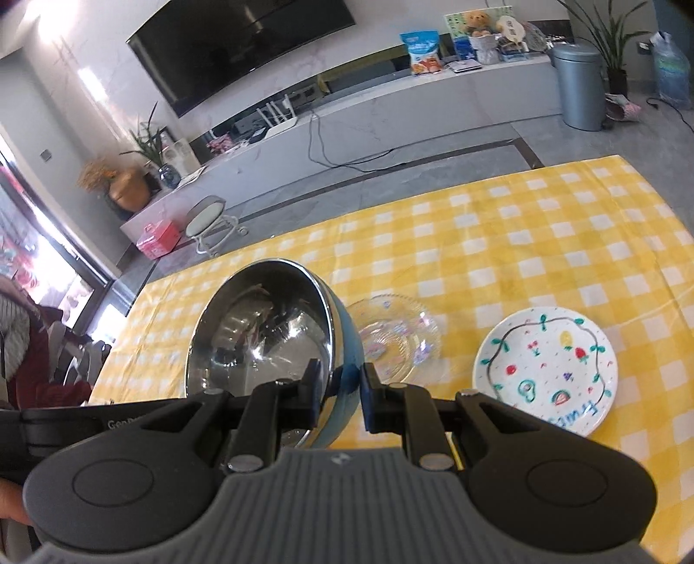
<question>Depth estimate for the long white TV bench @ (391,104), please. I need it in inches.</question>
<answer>54.9</answer>
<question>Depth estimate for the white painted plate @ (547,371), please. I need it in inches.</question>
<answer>10.2</answer>
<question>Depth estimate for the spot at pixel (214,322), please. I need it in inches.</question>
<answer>7.6</answer>
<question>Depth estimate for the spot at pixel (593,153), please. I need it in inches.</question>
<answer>38.0</answer>
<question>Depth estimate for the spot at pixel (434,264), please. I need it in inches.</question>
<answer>16.3</answer>
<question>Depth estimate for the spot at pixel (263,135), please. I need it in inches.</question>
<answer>66.0</answer>
